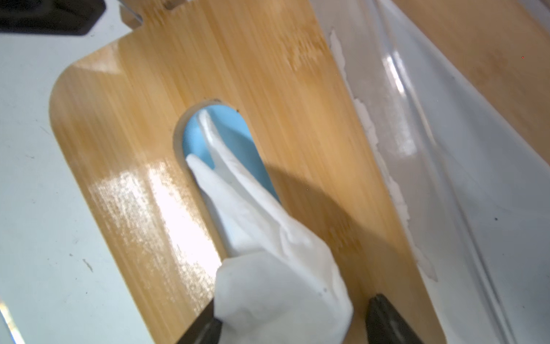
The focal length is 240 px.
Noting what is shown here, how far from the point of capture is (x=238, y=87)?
9.6 centimetres

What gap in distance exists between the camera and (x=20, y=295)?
0.188 metres

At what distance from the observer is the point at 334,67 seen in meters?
0.093

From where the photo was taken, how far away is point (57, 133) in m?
0.104

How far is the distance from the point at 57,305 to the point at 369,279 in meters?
0.215

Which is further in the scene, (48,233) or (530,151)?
(48,233)

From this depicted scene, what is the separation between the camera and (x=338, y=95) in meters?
0.093

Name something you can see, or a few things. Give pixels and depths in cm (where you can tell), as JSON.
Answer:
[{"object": "tissue paper", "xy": [276, 290]}, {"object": "bamboo lid", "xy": [155, 184], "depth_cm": 9.9}]

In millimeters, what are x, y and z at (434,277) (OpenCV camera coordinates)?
(110, 68, 161)

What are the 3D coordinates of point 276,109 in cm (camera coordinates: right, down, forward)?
(0.1, -2.3, 9.5)

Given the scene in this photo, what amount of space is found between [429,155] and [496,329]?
121 mm

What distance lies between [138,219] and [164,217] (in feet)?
0.036

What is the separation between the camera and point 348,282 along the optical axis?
94 millimetres

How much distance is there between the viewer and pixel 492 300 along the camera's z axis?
0.518ft

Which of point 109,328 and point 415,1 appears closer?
point 415,1

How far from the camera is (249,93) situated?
0.313 ft

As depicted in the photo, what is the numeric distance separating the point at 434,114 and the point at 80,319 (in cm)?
27.9

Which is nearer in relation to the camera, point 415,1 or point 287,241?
point 287,241
